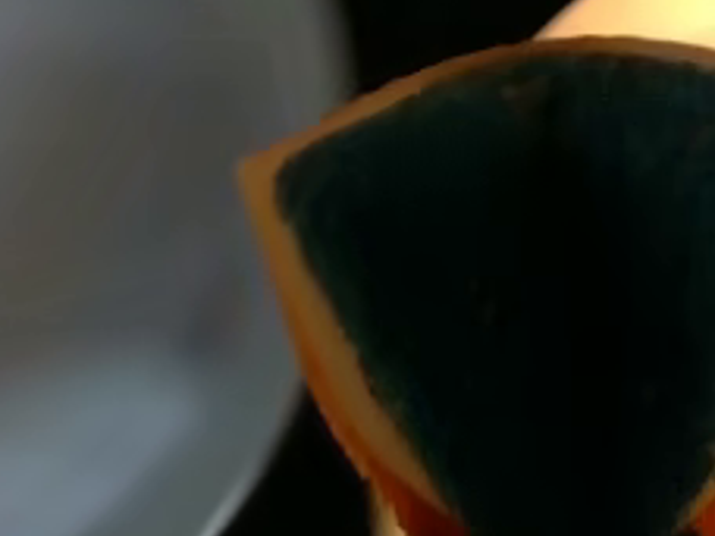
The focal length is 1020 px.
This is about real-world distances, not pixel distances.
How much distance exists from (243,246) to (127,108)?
0.094ft

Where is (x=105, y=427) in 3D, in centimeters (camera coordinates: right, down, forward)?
(-3.7, 2.4, 16.9)

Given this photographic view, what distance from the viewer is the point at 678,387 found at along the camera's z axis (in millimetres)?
74

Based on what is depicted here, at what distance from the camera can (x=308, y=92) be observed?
0.522 ft

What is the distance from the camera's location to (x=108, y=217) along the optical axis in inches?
6.71

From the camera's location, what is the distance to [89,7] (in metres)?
0.169

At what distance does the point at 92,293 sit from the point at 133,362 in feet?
0.041

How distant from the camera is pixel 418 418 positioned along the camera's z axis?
0.079m

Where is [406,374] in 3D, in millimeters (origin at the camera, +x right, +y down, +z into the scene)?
(4, 8, 80)

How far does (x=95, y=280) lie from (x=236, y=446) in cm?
3.6

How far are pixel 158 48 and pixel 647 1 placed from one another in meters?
0.080

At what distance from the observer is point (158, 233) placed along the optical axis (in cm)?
17.0

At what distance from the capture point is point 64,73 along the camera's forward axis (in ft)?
0.557

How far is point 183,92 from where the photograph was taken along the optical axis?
0.547ft

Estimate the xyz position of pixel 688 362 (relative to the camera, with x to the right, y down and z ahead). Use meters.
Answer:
(0.025, 0.007, 0.075)

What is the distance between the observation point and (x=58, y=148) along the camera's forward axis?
0.170 m
